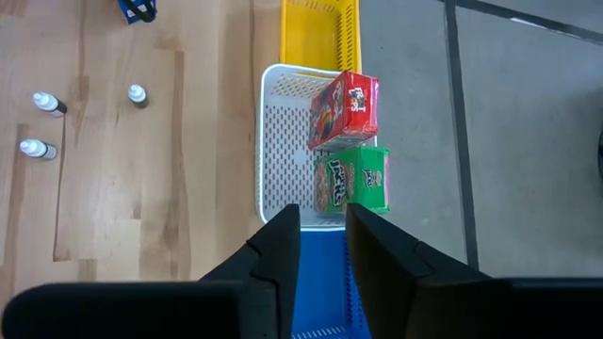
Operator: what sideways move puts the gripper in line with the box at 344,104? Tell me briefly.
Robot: 3.9 cm to the right.
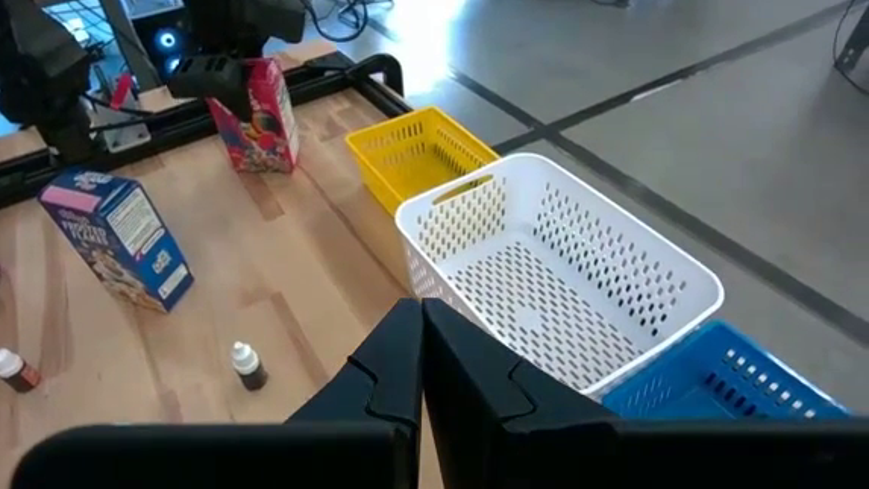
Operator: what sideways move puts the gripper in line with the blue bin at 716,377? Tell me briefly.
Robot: 21.9 cm to the right.
